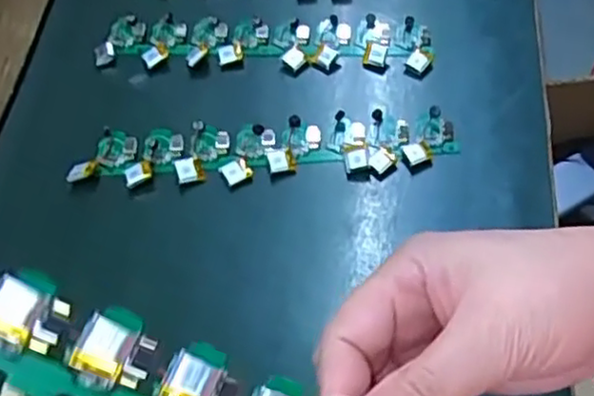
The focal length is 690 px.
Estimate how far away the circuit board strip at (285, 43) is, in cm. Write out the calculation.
Endpoints: (104, 38), (432, 47)
Physical size: about 22.5 cm
Size in the image = sqrt((432 - 104)^2 + (47 - 38)^2) = 328 px
Distance = focal length * physical size / size in the image = 690 * 22.5 / 328 = 47.3 cm
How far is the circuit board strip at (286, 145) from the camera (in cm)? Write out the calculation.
Endpoints: (74, 165), (456, 140)
Physical size: about 23.6 cm
Size in the image = sqrt((456 - 74)^2 + (165 - 140)^2) = 383 px
Distance = focal length * physical size / size in the image = 690 * 23.6 / 383 = 42.5 cm
